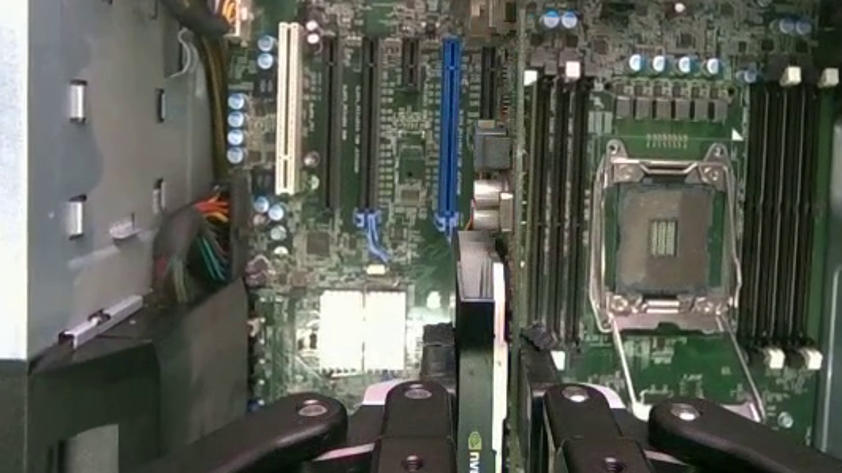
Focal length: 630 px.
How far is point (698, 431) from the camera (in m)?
0.093
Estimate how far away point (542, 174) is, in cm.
32.7
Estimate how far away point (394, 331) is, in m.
0.326
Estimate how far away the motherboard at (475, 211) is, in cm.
33.2
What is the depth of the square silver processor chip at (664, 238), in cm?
33.2
